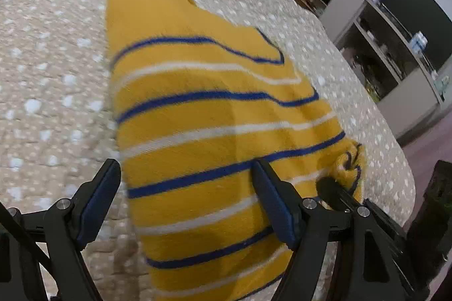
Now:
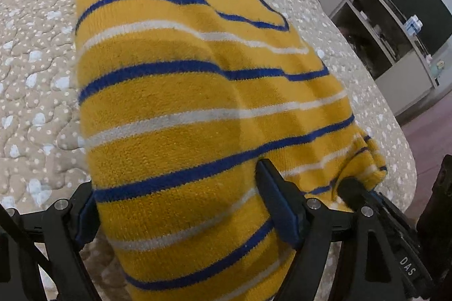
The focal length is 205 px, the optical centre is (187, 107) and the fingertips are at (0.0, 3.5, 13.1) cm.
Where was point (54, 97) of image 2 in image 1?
[89, 117]
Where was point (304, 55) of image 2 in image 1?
[296, 85]
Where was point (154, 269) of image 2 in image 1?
[169, 250]
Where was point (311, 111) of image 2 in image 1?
[302, 131]
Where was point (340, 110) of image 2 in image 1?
[328, 130]
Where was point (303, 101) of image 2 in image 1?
[294, 122]
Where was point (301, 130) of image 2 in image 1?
[292, 146]
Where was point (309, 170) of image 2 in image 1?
[300, 181]
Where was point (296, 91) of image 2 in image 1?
[289, 115]
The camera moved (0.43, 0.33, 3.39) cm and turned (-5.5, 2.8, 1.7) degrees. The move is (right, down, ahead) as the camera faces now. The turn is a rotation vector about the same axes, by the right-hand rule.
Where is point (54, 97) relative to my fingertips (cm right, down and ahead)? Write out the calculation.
Match in image 1: (89, 117)
Lens distortion: too large to triangulate
Depth by eye: about 13.0 cm
Right of the camera: about -9.9 cm
Down from the camera: about -0.8 cm
From the fingertips = (right, down, depth) - fingertips = (-9.9, -0.8, 13.0) - (0.0, 3.5, 13.1) = (-9.9, -4.3, -0.1) cm
Between the fingers? no
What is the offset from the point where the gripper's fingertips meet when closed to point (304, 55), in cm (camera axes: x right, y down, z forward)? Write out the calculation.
Match in image 1: (296, 85)
Lens distortion: too large to triangulate
Depth by eye: about 14.5 cm
Right of the camera: about 9.6 cm
Down from the camera: about -4.3 cm
From the fingertips = (right, down, depth) - fingertips = (9.6, -4.3, 14.5) - (0.0, 3.5, 13.1) = (9.6, -7.8, 1.4) cm
Between the fingers? no
